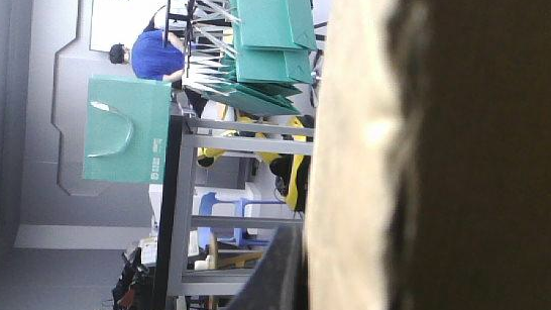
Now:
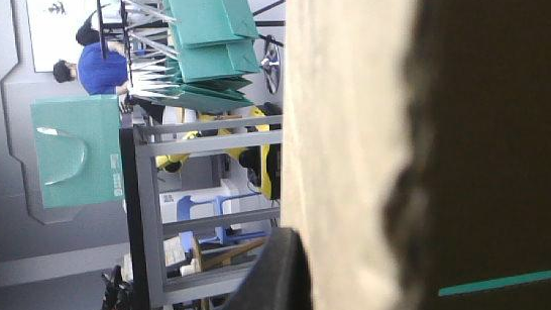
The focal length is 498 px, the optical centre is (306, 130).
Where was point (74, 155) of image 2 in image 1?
[120, 132]
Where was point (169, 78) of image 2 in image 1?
[223, 75]
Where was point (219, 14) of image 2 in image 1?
[282, 21]
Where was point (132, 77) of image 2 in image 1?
[189, 68]
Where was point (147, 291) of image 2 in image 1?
[167, 277]
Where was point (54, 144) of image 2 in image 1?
[104, 120]
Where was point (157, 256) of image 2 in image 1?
[182, 244]
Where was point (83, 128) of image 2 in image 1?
[134, 109]
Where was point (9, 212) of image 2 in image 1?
[40, 178]
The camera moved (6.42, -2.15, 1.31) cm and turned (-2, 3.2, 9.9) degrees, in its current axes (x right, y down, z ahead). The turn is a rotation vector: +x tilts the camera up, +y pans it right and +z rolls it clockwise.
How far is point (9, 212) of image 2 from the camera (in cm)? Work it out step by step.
In image 1: (40, 178)
Lens distortion: small
Corrected for the turn = (40, 178) rotated by (2, -3.2, -9.9) degrees = (16, 210)
Shift in x = 16 - 9 = 7 px, too small to triangulate
Depth ~ 575.4 cm
